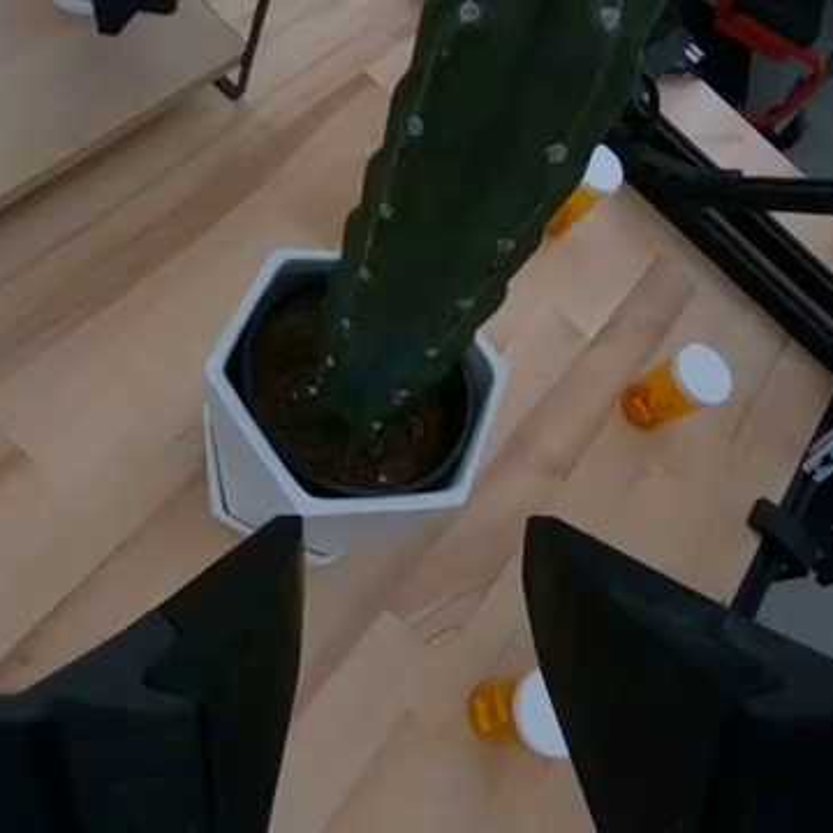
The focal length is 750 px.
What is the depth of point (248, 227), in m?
0.516
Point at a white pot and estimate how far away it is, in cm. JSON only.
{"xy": [260, 494], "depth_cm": 34.5}
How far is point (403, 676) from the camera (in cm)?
44.7
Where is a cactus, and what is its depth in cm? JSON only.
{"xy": [517, 89], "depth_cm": 18.4}
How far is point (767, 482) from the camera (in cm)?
59.5
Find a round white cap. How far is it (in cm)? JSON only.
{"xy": [702, 371], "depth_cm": 51.6}
